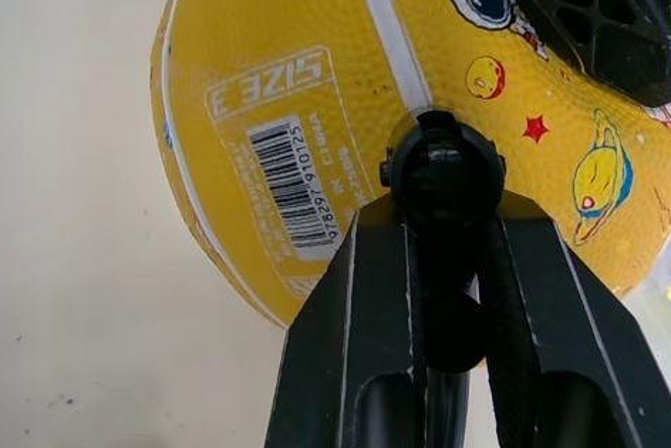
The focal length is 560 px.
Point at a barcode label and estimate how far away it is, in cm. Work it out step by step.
Pixel: (280, 150)
Edge pixels: (272, 124), (321, 259)
Apparent size = √((321 − 272)² + (259 − 124)²) = 144 px
Real size ≈ 2.8 cm
Distance = focal length × real size / apparent size = 560 × 2.8 / 144 = 10.9 cm
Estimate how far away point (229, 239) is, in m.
0.120
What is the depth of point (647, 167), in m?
0.119
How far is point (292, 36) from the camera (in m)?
0.102
